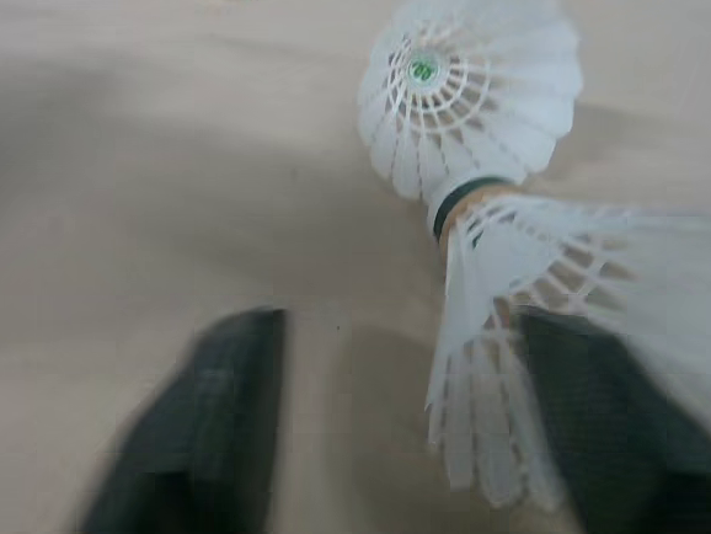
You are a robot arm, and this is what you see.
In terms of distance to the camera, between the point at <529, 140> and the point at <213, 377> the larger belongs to the point at <529, 140>.
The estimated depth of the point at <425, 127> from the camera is 16.6 centimeters.
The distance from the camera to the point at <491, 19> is 16.1 centimeters.
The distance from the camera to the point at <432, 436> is 10.2 centimeters.
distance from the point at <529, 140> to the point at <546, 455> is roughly 11.7 centimeters
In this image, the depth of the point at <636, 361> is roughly 7.2 centimeters.
